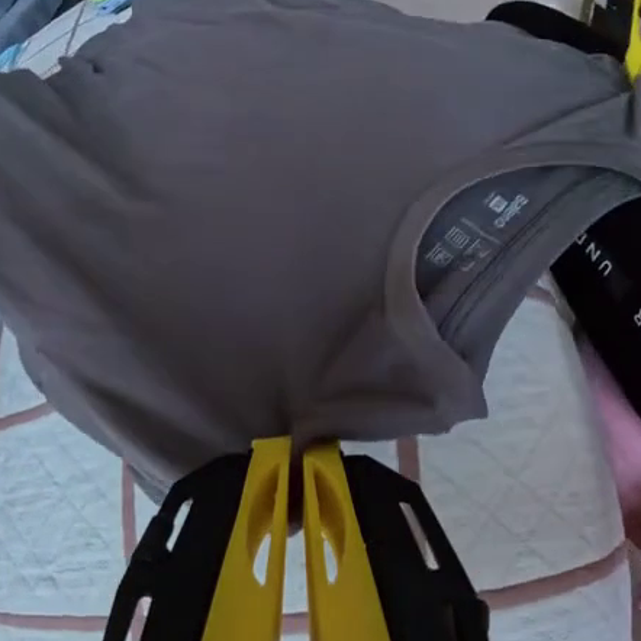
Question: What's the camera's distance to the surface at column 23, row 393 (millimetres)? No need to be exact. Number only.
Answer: 329

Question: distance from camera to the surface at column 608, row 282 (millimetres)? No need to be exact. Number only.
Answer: 353

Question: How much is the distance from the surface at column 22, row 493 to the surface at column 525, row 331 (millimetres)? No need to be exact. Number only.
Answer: 438

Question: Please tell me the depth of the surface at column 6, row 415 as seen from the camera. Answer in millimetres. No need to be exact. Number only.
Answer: 324

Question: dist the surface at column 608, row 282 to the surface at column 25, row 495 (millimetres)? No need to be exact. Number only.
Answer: 585

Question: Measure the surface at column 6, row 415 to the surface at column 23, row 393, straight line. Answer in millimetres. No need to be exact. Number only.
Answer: 33

